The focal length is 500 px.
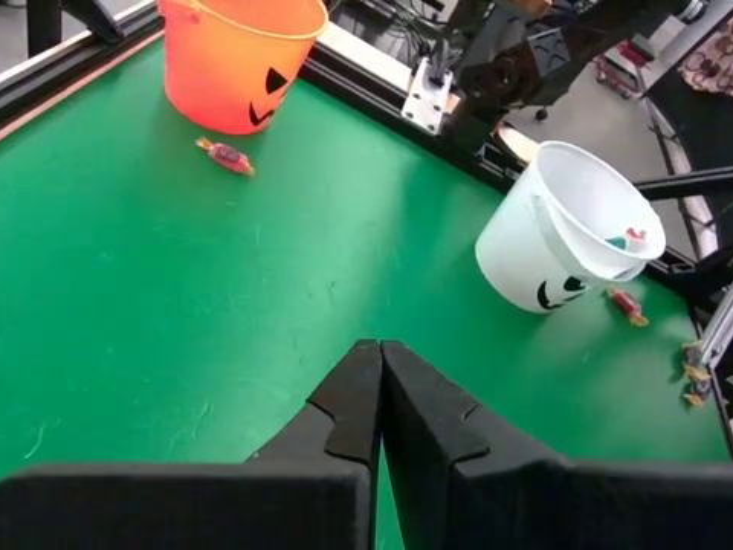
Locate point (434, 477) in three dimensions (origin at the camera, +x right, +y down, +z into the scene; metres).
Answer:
(0.009, 0.027, 0.066)

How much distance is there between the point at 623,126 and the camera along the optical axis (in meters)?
3.643

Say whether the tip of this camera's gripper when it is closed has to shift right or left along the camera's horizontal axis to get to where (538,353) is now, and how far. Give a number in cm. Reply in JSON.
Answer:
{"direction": "right", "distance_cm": 15.8}

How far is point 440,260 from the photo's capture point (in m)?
0.496

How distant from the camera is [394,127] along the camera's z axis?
0.604 metres

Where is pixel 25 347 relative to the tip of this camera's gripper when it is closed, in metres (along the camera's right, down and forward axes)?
(-0.207, 0.023, 0.171)

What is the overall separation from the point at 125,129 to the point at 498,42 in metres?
0.394

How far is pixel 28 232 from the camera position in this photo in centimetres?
32.4

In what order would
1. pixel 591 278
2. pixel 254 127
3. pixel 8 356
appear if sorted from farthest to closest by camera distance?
pixel 254 127 → pixel 591 278 → pixel 8 356

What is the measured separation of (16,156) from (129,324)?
0.543 feet

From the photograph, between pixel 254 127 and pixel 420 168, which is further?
pixel 420 168

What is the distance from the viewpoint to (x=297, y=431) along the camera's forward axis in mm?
65

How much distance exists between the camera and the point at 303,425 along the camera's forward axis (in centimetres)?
6.6

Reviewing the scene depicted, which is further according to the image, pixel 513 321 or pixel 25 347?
pixel 513 321

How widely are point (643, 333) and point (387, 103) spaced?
405 millimetres

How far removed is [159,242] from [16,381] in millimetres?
137

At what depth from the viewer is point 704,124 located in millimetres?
3523

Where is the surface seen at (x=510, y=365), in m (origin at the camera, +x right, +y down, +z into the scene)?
(0.129, 0.081, 0.450)

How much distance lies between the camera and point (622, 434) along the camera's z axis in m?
0.458

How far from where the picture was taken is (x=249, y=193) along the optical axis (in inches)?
17.22

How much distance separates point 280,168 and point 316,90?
0.163 m

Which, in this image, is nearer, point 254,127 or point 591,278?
point 591,278

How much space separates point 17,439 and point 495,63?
534mm

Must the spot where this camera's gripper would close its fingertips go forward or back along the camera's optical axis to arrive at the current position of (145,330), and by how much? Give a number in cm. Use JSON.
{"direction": "forward", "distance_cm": 21.1}

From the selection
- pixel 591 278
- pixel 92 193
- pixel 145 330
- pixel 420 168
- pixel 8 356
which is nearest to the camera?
pixel 8 356

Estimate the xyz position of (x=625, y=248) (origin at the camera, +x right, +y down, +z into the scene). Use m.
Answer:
(0.239, -0.025, 0.469)

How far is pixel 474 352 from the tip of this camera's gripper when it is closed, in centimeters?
34.7
